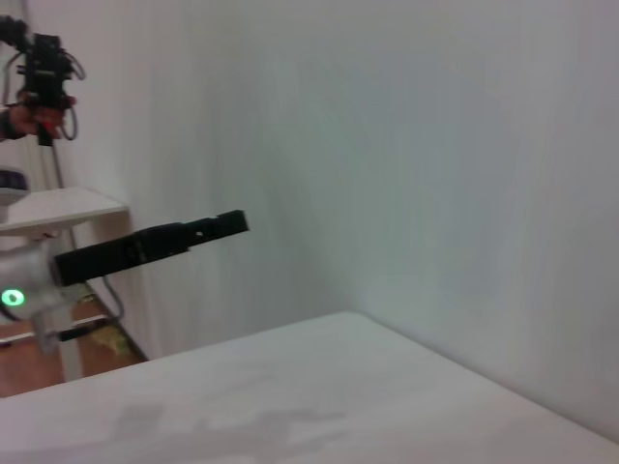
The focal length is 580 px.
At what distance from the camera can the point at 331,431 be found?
0.567 m

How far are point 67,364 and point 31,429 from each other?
159.2cm

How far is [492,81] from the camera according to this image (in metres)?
0.574

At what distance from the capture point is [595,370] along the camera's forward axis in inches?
21.29

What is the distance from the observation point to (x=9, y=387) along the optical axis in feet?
7.660

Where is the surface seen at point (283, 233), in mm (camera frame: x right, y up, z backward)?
(-54, 0, -989)

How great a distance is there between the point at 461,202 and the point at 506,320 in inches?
5.23

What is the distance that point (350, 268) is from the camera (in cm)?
83.9

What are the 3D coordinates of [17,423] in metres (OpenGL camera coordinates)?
(-0.308, -0.197, -0.610)

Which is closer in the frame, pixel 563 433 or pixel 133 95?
pixel 563 433

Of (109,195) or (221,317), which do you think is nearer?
(221,317)

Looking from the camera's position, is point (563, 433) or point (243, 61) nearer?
point (563, 433)

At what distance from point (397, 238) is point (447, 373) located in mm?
176

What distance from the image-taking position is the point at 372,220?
77.3 cm

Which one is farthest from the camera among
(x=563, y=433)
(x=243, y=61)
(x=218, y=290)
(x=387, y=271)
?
(x=218, y=290)

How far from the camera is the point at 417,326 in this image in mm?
740

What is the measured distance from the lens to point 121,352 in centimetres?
236.8

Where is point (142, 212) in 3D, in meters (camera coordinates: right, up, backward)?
(-0.500, 0.062, -1.696)

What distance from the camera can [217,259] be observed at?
1273 millimetres

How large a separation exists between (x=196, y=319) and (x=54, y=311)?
1077 mm

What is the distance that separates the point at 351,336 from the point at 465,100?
34.2cm

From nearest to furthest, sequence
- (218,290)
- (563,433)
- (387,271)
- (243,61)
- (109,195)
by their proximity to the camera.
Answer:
(563,433), (387,271), (243,61), (218,290), (109,195)

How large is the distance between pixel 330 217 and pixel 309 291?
0.153 metres
